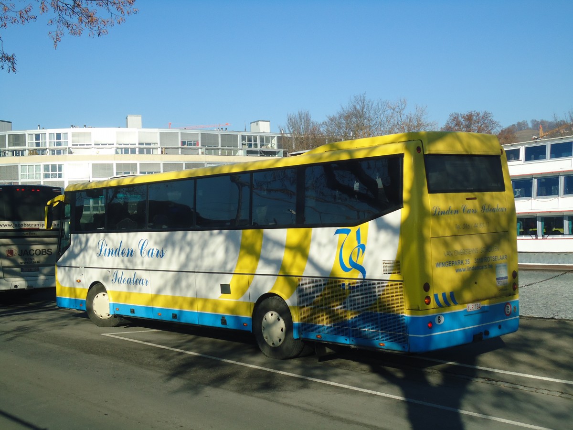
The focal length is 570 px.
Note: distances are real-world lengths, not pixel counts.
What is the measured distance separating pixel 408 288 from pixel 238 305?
12.1 feet

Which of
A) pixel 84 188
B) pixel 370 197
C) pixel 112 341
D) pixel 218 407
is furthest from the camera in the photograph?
pixel 84 188

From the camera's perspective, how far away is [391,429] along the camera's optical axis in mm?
6031

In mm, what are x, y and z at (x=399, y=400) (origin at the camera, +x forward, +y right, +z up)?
(7090, 1413, -2321)

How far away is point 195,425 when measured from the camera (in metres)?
6.26

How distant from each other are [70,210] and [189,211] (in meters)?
4.45

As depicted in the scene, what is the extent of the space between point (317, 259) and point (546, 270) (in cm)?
2035

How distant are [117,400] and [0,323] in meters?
8.13

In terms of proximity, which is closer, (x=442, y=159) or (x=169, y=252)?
(x=442, y=159)

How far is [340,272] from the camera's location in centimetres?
844

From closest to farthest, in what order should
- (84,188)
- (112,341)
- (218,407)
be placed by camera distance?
(218,407), (112,341), (84,188)

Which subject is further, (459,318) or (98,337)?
(98,337)

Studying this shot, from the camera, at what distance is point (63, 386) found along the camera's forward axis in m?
7.96

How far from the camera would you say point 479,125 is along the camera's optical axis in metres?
68.7

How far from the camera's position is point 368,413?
659 centimetres

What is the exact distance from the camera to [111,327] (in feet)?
43.8

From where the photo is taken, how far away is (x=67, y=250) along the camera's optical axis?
552 inches

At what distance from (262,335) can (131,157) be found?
63.0 m

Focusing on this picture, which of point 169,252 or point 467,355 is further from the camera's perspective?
point 169,252

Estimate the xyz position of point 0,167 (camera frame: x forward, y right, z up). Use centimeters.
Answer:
(7412, -3739, 622)

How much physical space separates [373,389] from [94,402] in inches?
143

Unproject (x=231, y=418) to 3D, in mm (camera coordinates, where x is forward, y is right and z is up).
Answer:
(6449, -622, -2313)

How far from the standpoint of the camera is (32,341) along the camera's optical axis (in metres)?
11.4
